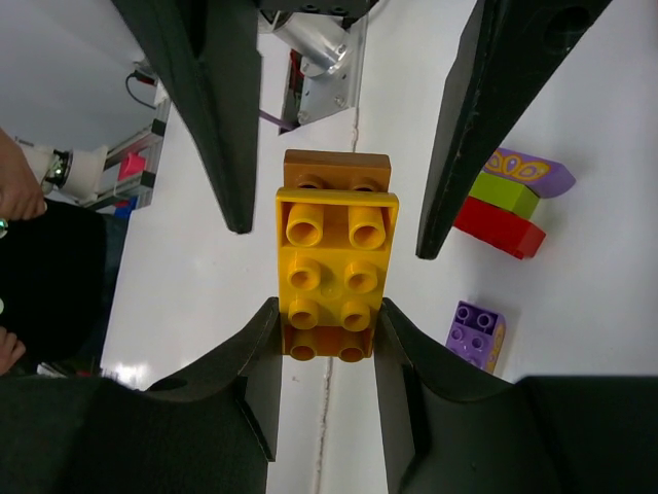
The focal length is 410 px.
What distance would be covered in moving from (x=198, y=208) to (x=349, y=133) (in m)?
0.309

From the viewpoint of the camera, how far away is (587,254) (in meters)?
0.257

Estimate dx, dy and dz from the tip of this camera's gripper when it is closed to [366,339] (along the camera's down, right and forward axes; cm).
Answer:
(0.7, 1.3, -1.6)

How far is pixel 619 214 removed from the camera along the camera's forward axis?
249 mm

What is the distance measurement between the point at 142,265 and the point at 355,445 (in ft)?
1.835

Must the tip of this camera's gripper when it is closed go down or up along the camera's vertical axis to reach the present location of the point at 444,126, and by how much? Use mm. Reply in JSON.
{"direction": "up", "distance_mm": 60}

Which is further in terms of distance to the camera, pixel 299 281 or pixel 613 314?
pixel 613 314

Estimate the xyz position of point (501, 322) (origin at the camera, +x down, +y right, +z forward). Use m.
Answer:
(0.048, 0.112, 0.273)

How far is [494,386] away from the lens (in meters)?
0.072

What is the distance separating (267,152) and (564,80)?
349 mm

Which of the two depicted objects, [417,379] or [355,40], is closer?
[417,379]

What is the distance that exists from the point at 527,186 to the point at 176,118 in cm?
70.2

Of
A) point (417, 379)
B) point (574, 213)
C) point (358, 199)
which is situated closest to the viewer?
point (417, 379)

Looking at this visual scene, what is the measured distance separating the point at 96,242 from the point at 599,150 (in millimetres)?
955

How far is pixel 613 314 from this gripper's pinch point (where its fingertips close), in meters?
0.193

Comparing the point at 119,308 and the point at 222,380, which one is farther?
the point at 119,308

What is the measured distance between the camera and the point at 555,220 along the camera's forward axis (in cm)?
27.4

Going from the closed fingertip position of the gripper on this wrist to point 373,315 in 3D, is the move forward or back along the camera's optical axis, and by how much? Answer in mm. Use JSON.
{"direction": "back", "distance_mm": 23}

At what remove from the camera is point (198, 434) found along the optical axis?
0.052 m

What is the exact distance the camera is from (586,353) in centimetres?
24.6

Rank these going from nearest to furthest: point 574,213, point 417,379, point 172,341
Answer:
1. point 417,379
2. point 574,213
3. point 172,341

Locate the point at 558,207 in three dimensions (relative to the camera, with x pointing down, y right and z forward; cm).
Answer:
(-3.0, 15.2, 27.4)

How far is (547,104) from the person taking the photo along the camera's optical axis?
29.4cm

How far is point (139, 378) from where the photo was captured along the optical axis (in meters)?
0.648

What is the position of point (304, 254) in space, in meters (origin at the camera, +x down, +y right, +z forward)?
(0.001, -0.009, 0.113)

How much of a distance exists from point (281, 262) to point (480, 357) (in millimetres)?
204

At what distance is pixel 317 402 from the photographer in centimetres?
38.1
